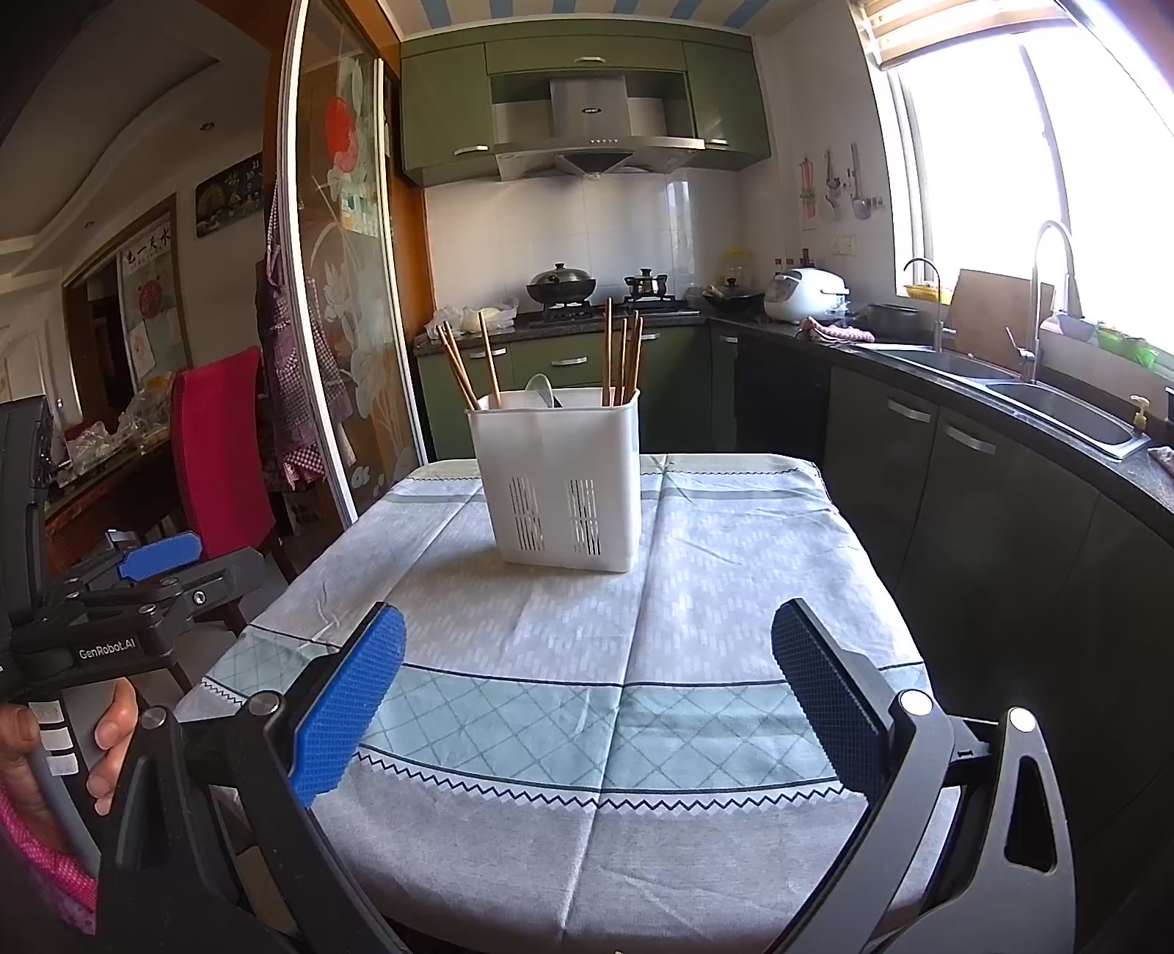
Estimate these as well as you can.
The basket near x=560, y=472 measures 14 centimetres across.
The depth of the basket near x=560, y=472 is 37 centimetres.
